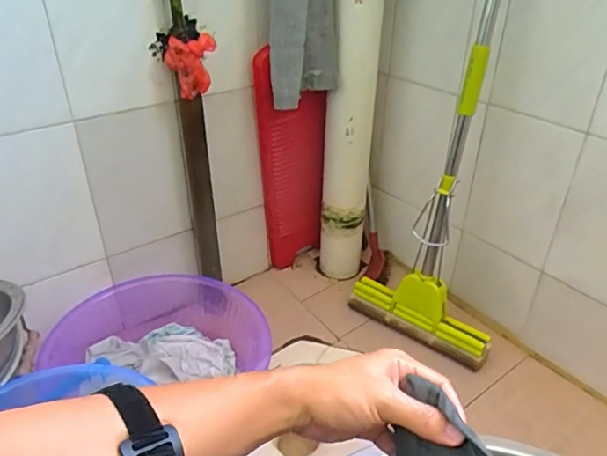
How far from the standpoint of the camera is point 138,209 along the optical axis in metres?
1.119

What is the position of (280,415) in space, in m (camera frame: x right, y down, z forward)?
(-0.017, 0.137, 0.364)

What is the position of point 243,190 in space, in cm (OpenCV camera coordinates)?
(-14.0, -8.7, 116.0)

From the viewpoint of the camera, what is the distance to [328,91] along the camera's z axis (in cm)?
107.4

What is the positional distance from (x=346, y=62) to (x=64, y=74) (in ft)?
1.754

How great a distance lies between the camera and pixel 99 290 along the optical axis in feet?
3.485

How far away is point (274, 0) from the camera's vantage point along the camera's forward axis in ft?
2.950

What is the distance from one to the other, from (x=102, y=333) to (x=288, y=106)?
2.080 ft

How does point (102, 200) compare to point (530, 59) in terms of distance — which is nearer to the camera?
point (530, 59)

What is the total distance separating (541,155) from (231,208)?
66.7 centimetres

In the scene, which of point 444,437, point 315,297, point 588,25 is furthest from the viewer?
point 315,297

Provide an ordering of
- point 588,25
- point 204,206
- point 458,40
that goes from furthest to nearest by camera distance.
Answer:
point 204,206
point 458,40
point 588,25

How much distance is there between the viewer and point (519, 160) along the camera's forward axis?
38.68 inches

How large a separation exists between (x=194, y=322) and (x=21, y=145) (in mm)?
519

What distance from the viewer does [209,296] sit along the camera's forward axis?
1.104 metres

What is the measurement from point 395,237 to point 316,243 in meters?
0.220

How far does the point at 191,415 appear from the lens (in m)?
0.333

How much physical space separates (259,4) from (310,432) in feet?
2.819

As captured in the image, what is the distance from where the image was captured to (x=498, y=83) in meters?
0.967

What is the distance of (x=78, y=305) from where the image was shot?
1.023 m

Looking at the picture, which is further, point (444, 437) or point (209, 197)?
point (209, 197)

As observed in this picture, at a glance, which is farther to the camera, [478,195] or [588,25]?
[478,195]

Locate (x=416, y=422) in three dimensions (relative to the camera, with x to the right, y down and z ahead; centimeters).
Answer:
(8.2, 14.1, 36.1)
